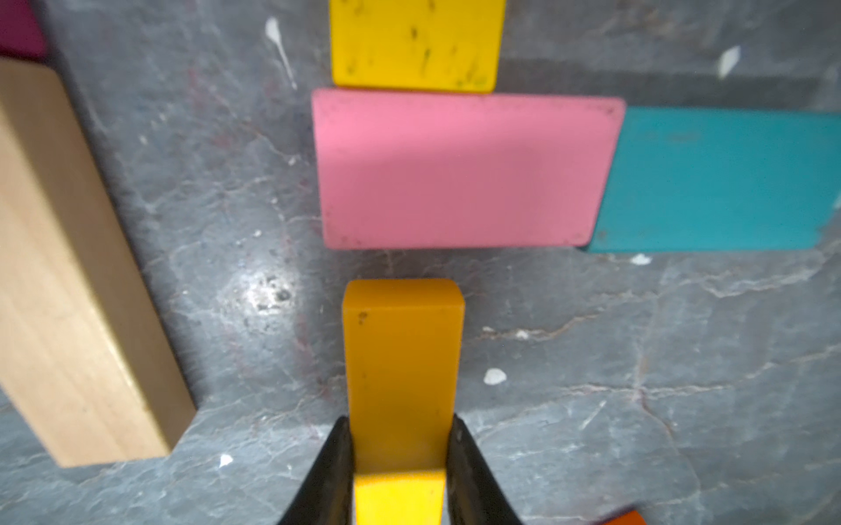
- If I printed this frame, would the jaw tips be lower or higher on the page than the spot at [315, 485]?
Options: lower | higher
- higher
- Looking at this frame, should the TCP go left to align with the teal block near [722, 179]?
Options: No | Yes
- No
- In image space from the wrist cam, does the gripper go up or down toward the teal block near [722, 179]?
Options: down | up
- up
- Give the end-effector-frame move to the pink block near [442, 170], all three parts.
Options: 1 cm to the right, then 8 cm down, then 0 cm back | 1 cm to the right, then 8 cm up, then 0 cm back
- 1 cm to the right, then 8 cm up, then 0 cm back
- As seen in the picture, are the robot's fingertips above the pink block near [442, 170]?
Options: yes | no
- no
